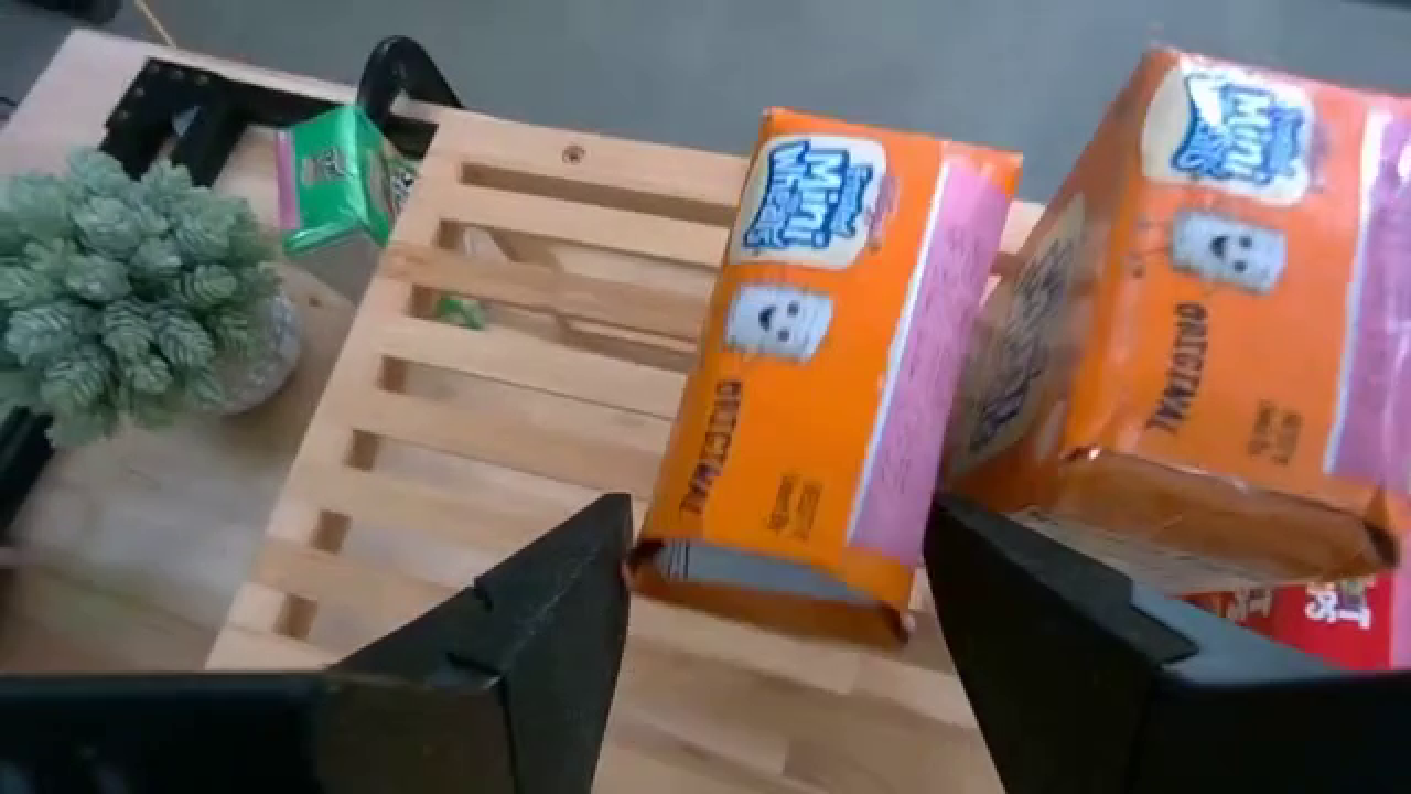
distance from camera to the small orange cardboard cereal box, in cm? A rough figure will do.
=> 10 cm
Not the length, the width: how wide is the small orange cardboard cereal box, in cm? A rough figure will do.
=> 4 cm
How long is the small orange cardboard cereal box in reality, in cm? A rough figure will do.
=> 7 cm
